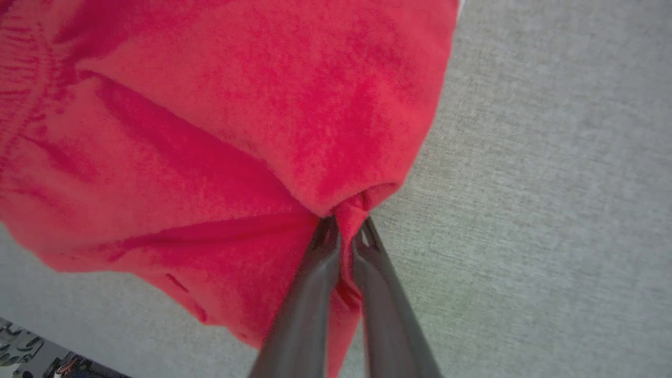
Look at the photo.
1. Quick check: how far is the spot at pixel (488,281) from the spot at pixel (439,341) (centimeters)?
3.2
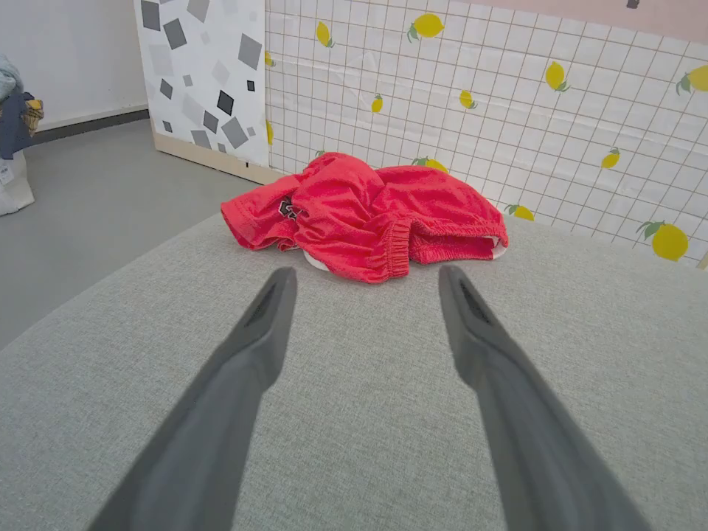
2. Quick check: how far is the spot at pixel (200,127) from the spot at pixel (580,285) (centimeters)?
129.2
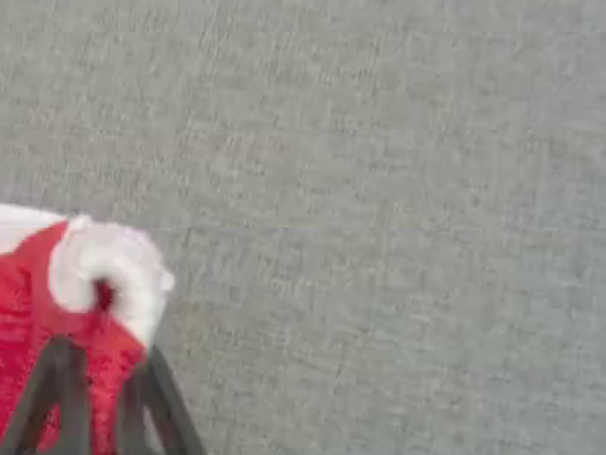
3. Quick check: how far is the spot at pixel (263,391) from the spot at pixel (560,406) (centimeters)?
5.8
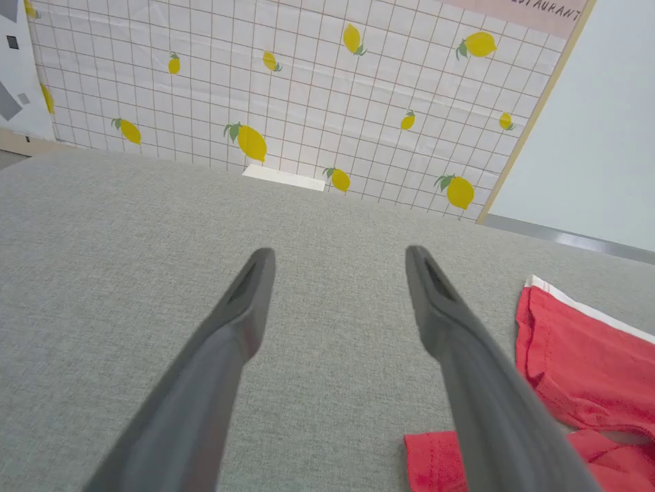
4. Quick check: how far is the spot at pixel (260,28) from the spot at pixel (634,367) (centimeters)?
83.8
